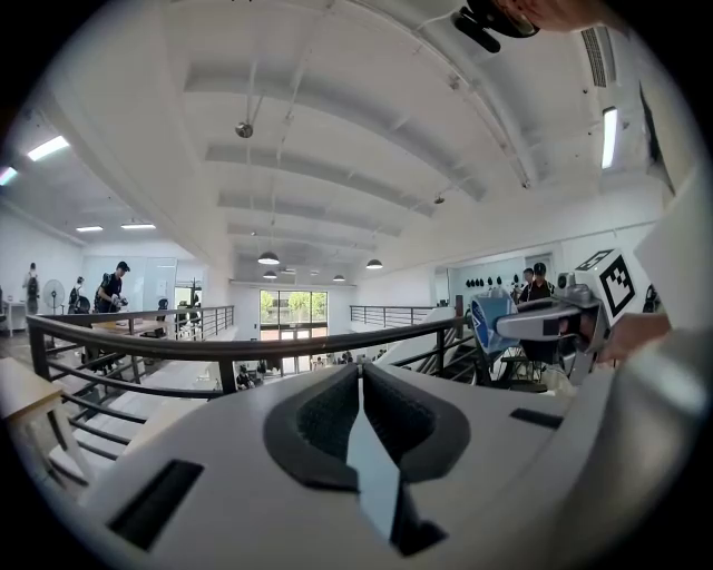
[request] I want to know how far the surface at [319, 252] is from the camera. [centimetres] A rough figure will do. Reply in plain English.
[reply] From the lens, the surface at [319, 252] is about 607 centimetres away.
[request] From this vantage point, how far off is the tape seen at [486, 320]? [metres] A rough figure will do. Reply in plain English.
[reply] From the viewpoint of this photo, the tape seen at [486, 320] is 0.18 metres away.
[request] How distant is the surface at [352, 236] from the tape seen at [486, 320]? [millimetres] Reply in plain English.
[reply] A straight line from the tape seen at [486, 320] to the surface at [352, 236] would be 5872 millimetres long.
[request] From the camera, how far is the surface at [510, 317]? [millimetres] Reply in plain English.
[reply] The distance between the lens and the surface at [510, 317] is 154 millimetres.
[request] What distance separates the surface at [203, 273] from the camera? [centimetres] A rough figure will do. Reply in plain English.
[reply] Along the camera's viewing axis, the surface at [203, 273] is 353 centimetres out.
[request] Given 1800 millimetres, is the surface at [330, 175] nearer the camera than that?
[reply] no
